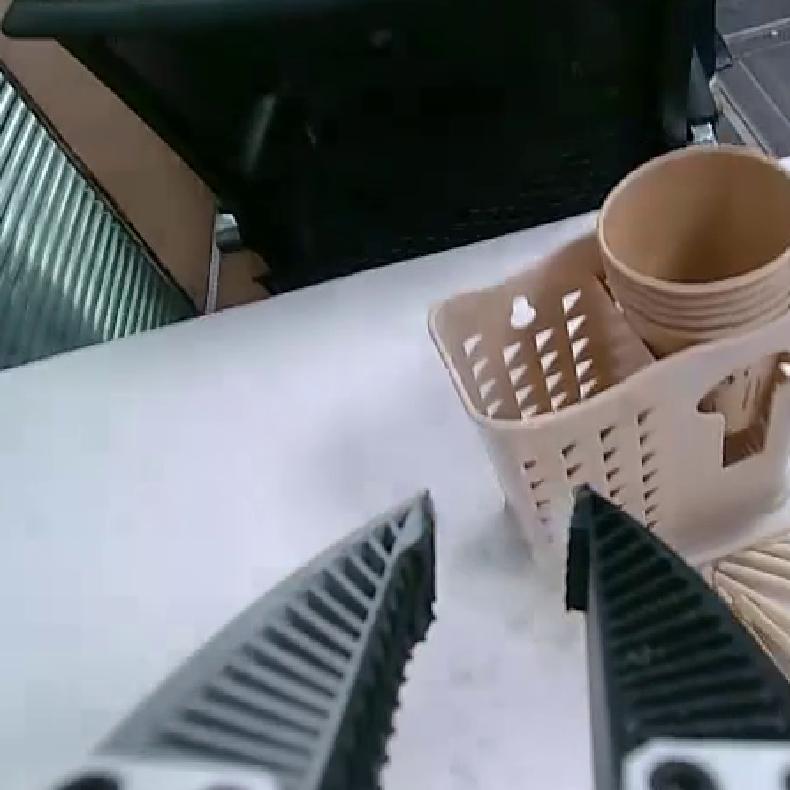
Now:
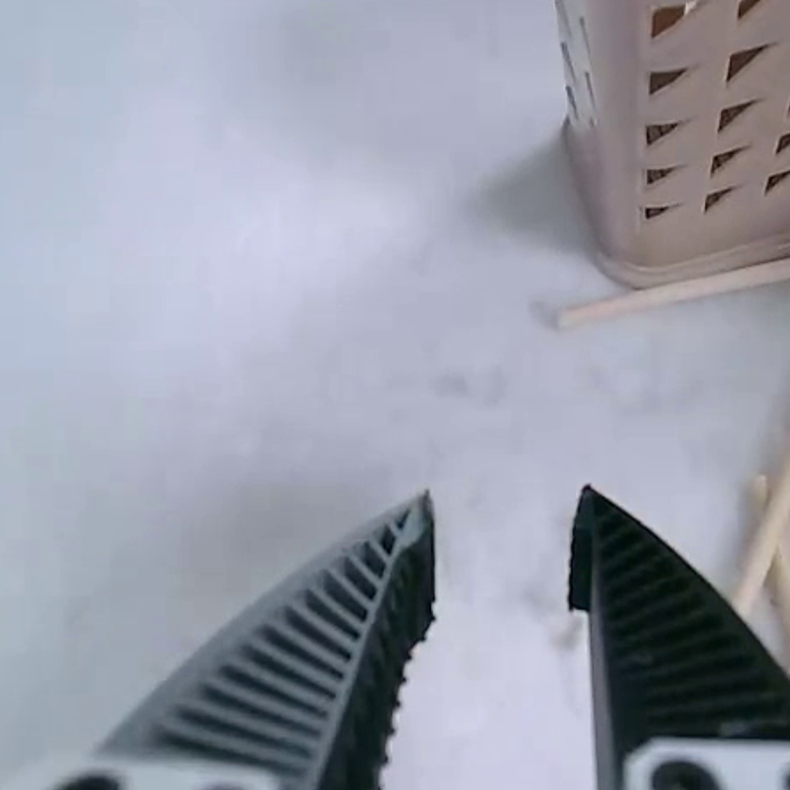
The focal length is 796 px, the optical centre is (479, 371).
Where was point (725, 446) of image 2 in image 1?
hidden
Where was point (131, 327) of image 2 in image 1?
hidden
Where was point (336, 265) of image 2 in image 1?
hidden
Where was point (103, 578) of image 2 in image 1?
out of view
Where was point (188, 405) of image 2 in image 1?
hidden
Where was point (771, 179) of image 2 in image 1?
hidden
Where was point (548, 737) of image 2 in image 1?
out of view
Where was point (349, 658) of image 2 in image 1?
on the gripper
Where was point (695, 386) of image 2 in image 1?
hidden
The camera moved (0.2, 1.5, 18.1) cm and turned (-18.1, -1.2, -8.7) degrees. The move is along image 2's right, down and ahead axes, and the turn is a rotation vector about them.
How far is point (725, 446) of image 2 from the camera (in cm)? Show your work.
Same point in image 1: hidden, so can't triangulate
Depth ~ 20.5 cm
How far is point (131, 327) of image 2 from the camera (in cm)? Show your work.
Same point in image 1: hidden, so can't triangulate
Depth ~ 25.0 cm
